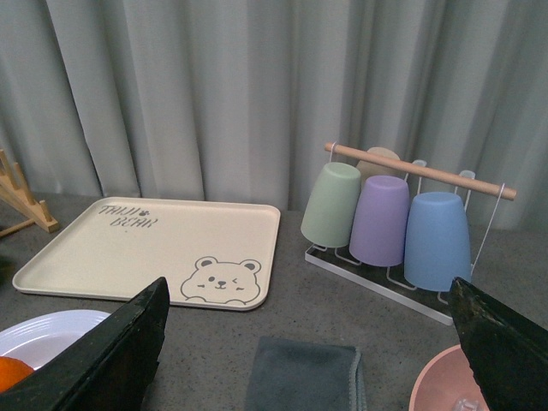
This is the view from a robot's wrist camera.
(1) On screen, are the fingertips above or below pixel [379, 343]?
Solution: Above.
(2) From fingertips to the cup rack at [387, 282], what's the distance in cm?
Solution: Approx. 42.6 cm.
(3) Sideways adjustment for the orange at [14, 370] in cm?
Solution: 25.8 cm to the left.
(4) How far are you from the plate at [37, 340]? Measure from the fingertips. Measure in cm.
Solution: Approx. 43.3 cm.
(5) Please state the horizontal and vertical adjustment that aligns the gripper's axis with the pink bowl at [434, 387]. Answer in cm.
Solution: 13.0 cm to the right, 20.9 cm down.
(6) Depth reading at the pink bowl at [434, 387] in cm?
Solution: Approx. 29.2 cm.
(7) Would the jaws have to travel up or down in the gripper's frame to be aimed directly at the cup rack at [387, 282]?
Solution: Down.
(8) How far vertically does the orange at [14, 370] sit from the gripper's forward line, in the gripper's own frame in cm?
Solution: 22.6 cm down.
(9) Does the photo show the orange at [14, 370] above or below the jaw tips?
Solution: Below.
